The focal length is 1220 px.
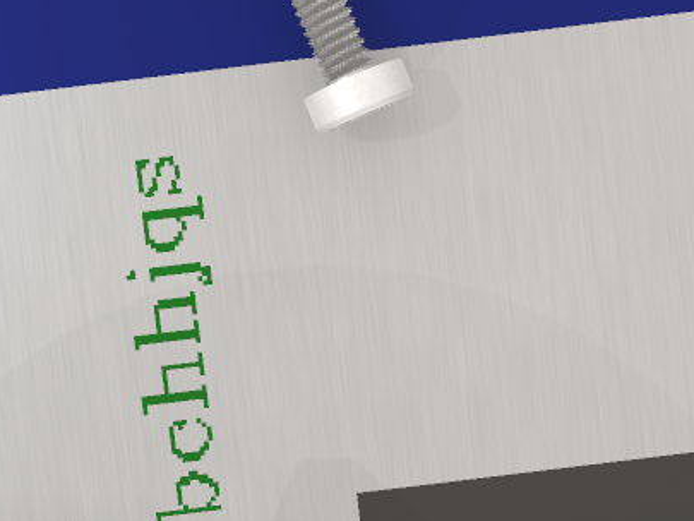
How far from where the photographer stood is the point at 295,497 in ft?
0.609

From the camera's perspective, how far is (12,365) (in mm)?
183

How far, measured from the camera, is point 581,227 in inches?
7.25

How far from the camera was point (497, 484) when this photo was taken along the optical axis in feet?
0.611

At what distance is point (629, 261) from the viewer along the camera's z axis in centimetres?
18.5

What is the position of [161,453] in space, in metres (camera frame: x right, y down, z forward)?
(-0.028, 0.029, 0.185)

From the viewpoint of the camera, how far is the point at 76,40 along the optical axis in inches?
7.11

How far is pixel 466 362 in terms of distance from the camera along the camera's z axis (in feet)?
0.607

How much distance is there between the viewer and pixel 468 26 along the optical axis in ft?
0.596

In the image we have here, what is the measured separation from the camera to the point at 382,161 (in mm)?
183
